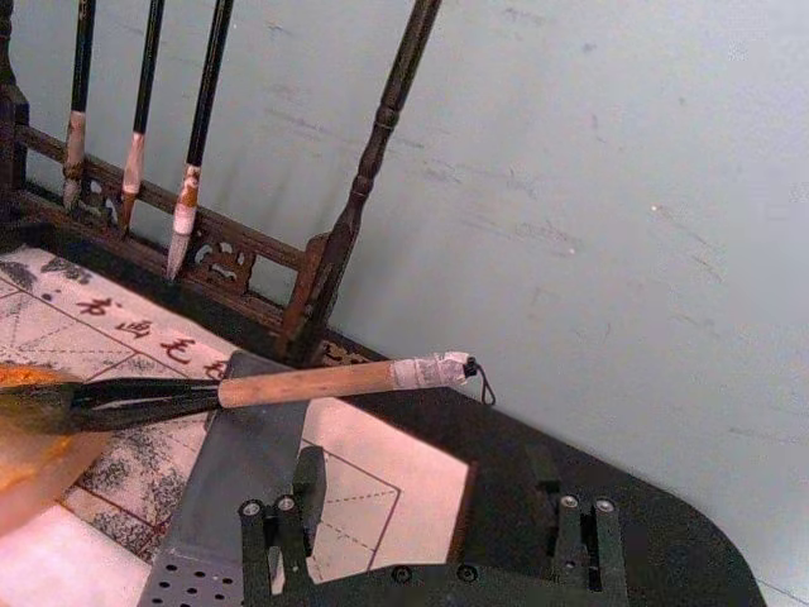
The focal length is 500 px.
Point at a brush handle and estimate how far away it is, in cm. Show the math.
Pixel: (443, 369)
Opposite edges: (219, 392), (465, 367)
Apparent size = √((465 − 219)² + (392 − 367)²) = 247 px
Physical size ≈ 11.2 cm
Distance = focal length × physical size ÷ apparent size = 500 × 11.2 ÷ 247 = 22.7 cm
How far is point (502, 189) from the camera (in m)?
0.384
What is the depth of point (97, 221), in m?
0.345
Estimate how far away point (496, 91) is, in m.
0.360
